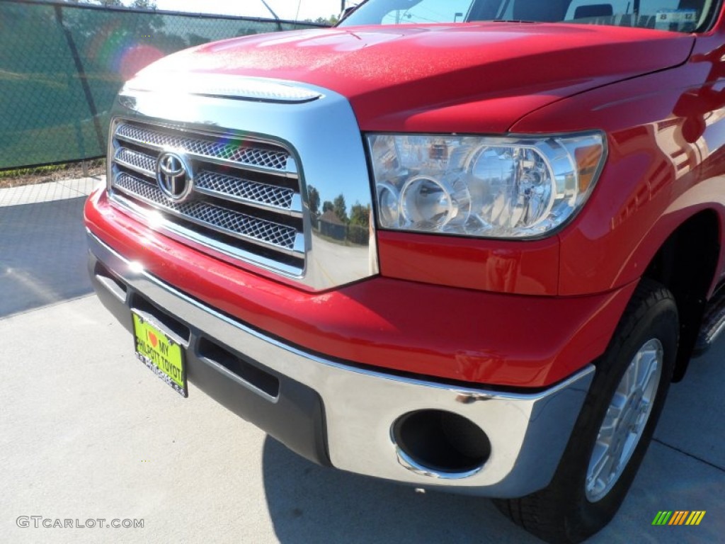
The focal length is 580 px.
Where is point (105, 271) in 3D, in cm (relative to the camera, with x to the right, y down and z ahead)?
(-102, 0, 230)

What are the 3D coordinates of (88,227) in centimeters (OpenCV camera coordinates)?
(-112, -18, 237)

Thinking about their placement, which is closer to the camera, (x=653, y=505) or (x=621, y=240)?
(x=621, y=240)

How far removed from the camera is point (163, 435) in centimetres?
245

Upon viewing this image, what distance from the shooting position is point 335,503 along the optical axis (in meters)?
2.10

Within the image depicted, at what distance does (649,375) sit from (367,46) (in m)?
1.42

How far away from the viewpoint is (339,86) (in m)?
1.52

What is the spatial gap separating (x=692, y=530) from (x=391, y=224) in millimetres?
1581

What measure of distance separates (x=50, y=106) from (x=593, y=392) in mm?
6931

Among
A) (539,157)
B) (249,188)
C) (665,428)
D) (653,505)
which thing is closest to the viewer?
(539,157)

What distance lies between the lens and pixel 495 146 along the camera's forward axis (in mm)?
1396

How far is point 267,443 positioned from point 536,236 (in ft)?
5.05

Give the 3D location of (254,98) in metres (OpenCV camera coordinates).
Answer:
(-0.30, -0.48, 1.63)

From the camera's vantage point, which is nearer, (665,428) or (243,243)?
(243,243)

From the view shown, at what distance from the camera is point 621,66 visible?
5.50ft

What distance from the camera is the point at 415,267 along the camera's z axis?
143 centimetres

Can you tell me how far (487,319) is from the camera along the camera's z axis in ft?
4.42

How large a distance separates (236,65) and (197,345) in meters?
0.89

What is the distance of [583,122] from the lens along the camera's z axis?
141 cm

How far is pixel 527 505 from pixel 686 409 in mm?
1386

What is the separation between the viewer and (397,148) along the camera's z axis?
1448 mm

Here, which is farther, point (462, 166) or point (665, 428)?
point (665, 428)

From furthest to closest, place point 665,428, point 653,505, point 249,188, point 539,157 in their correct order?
point 665,428, point 653,505, point 249,188, point 539,157
